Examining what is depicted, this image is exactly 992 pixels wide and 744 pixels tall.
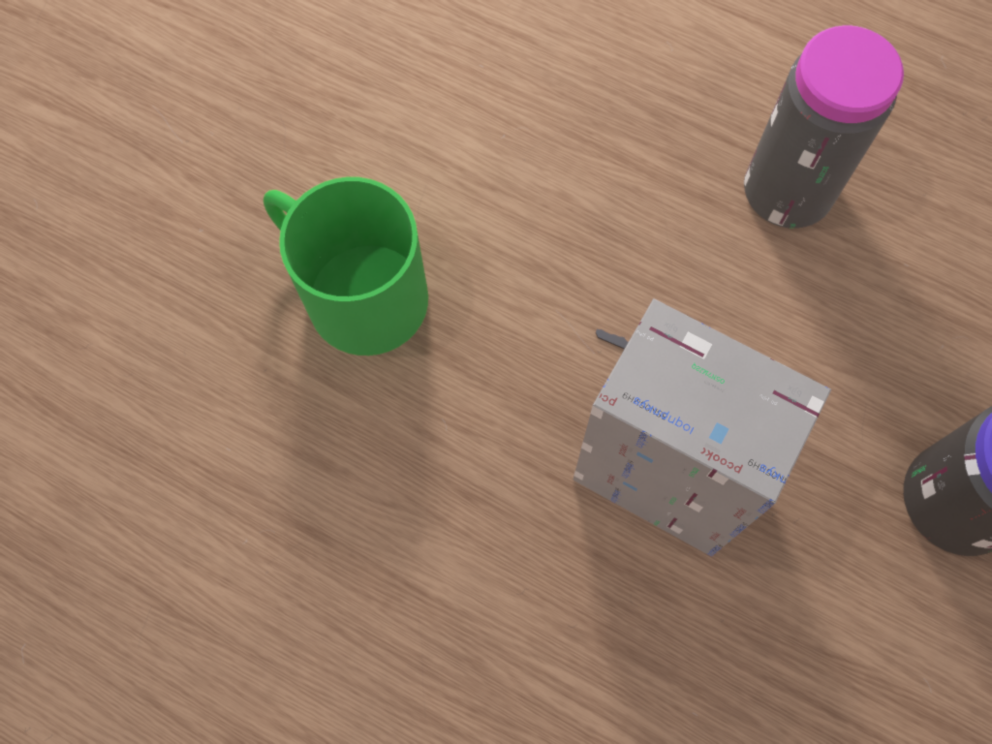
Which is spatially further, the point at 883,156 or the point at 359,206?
the point at 883,156

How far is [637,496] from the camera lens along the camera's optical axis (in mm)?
625

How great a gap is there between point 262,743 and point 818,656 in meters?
0.346

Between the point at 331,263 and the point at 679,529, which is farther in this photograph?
the point at 331,263

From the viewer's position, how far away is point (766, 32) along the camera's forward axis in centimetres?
78.9

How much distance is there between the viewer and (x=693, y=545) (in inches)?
25.94

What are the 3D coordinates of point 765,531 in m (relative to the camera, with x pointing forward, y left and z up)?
(0.664, -0.174, -0.103)

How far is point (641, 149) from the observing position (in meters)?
0.756

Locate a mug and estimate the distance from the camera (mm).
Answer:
[352,260], 725 mm

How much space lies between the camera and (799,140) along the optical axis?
63.5cm

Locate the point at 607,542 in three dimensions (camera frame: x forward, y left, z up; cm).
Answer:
(66.3, -7.2, -11.0)

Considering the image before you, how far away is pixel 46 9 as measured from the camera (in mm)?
803

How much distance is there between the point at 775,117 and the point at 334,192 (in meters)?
0.284

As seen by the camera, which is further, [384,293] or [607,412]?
[384,293]

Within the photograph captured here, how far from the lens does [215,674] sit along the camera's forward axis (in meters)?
0.638

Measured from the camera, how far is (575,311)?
0.715 metres

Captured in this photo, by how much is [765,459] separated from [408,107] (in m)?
0.409

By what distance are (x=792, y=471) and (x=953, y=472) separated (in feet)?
0.361
